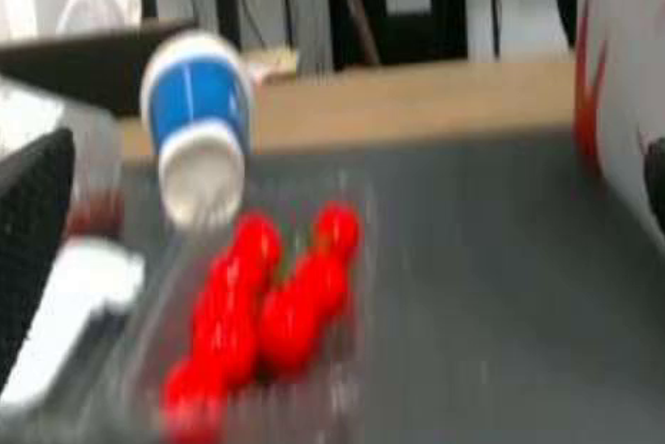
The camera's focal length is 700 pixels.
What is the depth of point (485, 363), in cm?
31.1
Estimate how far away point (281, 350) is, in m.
0.307
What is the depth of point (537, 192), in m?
0.463
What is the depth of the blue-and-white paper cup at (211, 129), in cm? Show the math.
True span ≈ 7.6 cm
Opposite edges: (148, 129), (249, 129)
Span in pixels = 249 − 148 = 101 px
Depth = focal length × true span / span in pixels = 700 × 7.6 / 101 = 52.7 cm
